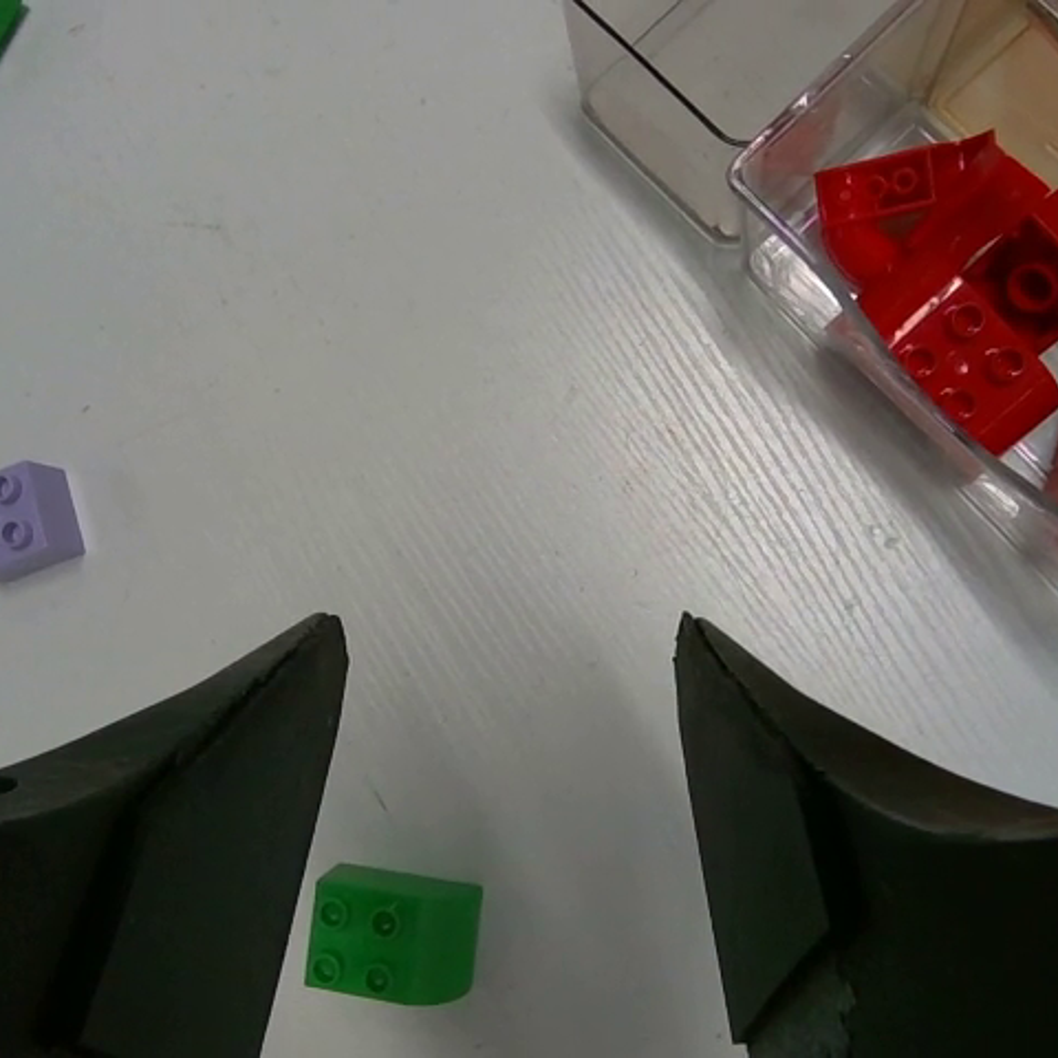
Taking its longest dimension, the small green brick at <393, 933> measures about 2.0 inches.
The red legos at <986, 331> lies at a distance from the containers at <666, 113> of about 4.1 inches.
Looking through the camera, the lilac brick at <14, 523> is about 11.1 inches away.
